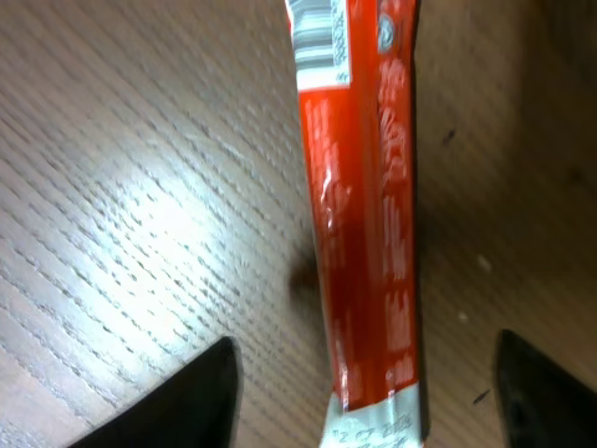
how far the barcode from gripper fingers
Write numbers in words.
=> eight centimetres
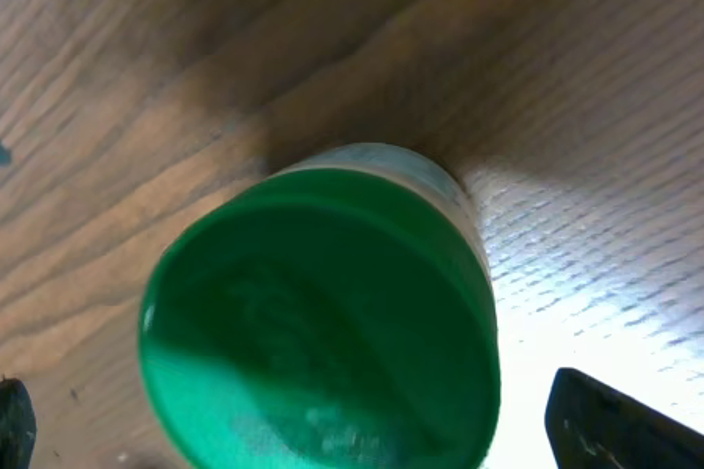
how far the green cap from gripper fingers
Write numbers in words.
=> two centimetres
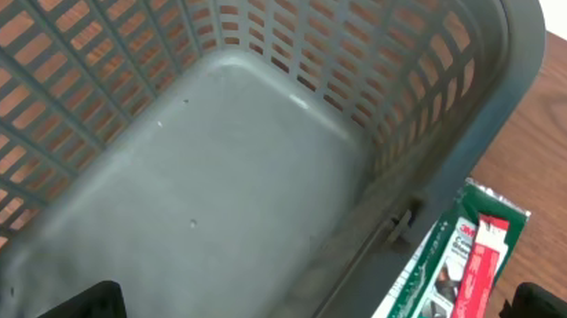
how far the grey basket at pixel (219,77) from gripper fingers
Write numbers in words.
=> forty-three centimetres
